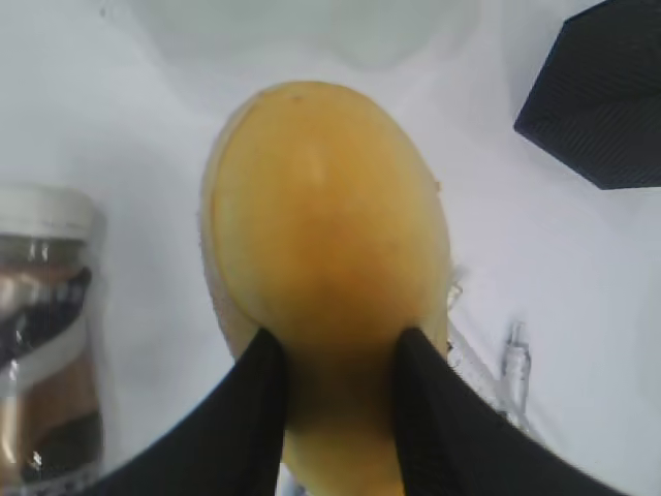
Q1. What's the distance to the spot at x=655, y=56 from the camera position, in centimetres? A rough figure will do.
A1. 20 centimetres

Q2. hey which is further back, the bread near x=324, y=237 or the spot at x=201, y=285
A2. The spot at x=201, y=285

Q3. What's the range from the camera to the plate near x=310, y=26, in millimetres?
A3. 242 millimetres

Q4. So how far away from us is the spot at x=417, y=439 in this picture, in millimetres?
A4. 93 millimetres

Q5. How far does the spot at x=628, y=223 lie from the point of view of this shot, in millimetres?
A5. 301 millimetres

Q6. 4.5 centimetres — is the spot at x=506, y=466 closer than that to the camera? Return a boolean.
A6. False

